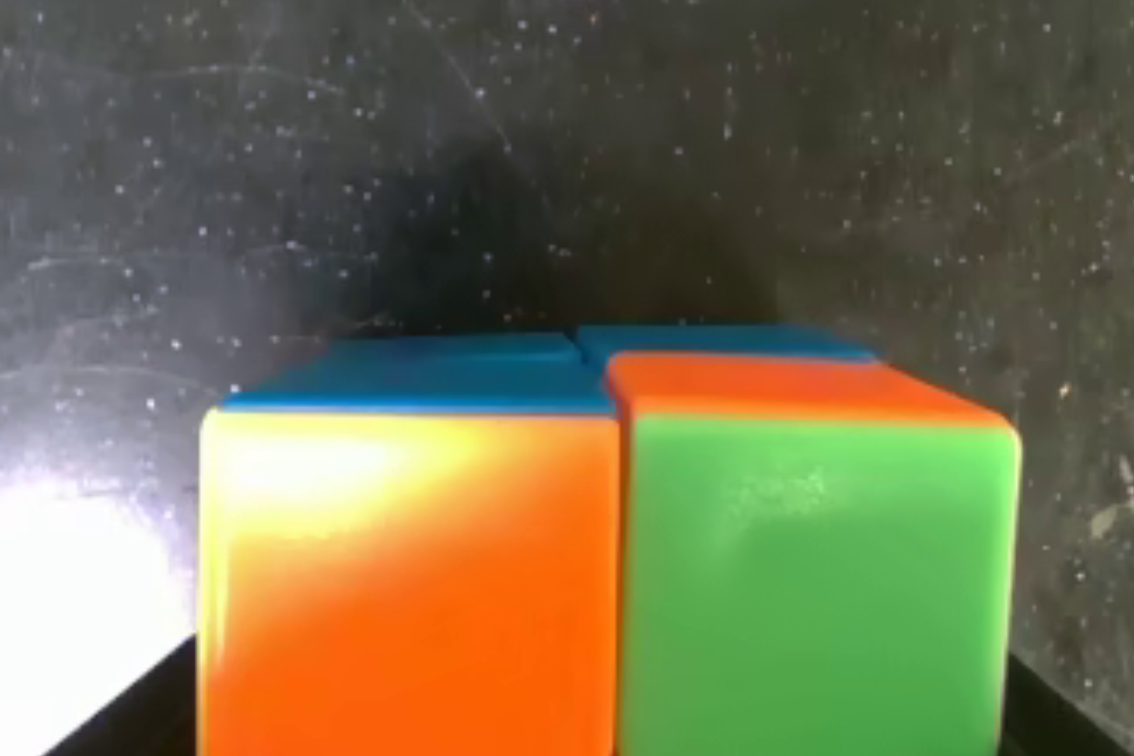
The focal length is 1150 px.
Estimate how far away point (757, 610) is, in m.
0.071
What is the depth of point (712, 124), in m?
0.116
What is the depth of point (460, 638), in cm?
7.0
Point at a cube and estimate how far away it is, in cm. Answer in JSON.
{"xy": [813, 470], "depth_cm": 7.1}
